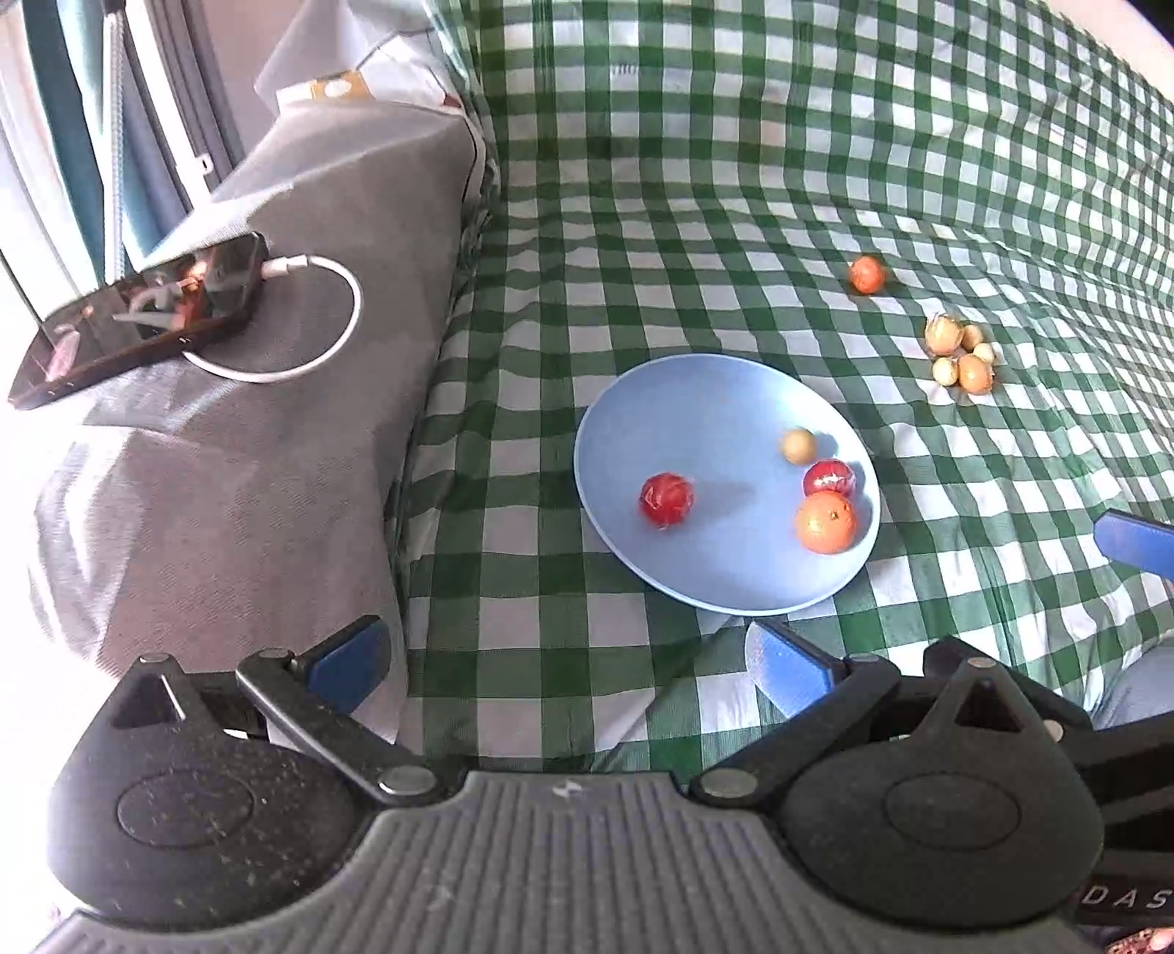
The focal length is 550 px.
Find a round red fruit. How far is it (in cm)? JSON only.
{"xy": [666, 494], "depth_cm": 29.9}
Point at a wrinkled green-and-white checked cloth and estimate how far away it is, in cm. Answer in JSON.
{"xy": [698, 166], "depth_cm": 54.6}
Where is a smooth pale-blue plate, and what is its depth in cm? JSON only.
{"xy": [706, 419], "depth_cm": 35.9}
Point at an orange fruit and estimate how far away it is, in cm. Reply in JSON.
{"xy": [825, 521], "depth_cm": 28.9}
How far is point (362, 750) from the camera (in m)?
0.065
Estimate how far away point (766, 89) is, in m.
0.474
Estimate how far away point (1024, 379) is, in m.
0.403
